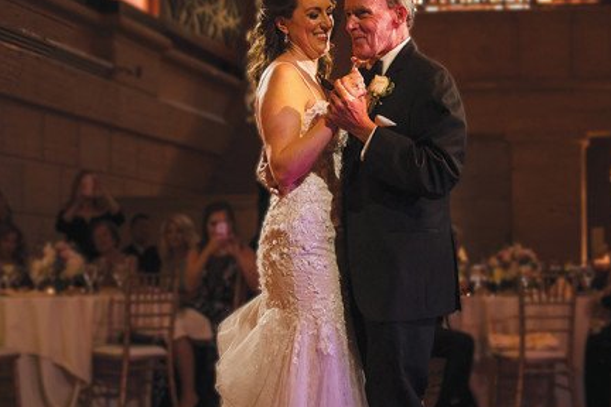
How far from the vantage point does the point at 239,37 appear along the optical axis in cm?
1552

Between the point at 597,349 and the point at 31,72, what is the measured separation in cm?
525

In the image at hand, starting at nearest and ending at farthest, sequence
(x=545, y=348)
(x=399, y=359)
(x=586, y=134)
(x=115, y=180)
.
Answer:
(x=399, y=359), (x=545, y=348), (x=115, y=180), (x=586, y=134)

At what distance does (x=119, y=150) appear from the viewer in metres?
12.6

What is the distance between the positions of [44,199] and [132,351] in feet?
12.3

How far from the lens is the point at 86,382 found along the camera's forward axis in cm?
767

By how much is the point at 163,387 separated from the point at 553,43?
984cm

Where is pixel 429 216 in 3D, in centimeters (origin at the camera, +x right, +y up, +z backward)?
(30, -3, -329)

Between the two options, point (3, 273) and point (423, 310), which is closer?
point (423, 310)

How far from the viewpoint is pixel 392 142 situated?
10.4ft

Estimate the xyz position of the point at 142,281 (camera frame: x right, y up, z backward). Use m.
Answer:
(-0.95, -0.46, -7.90)

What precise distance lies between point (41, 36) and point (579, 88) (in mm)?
7685

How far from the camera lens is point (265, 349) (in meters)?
3.41

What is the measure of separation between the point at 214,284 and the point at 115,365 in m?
0.79

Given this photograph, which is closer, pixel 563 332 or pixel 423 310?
pixel 423 310

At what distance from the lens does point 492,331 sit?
781cm

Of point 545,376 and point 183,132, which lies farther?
point 183,132

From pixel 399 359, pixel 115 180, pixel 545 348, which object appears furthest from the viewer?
pixel 115 180

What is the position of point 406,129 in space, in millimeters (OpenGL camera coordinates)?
(247, 181, -3307)

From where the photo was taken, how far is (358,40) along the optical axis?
131 inches

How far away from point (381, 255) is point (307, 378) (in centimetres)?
36

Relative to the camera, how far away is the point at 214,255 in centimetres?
831

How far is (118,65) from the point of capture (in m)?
12.4
